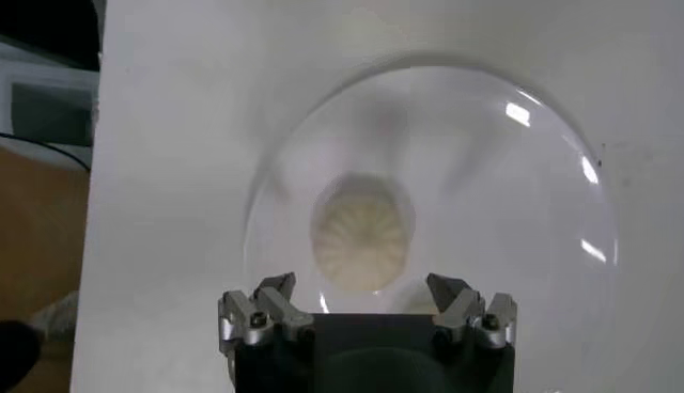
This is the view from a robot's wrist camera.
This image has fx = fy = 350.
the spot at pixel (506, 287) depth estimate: 12.4 inches
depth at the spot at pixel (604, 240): 12.6 inches
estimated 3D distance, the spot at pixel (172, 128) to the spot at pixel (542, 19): 13.4 inches
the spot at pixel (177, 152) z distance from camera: 11.6 inches
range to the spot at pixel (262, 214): 11.2 inches
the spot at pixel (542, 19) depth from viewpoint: 12.3 inches
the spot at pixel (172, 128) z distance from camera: 11.6 inches
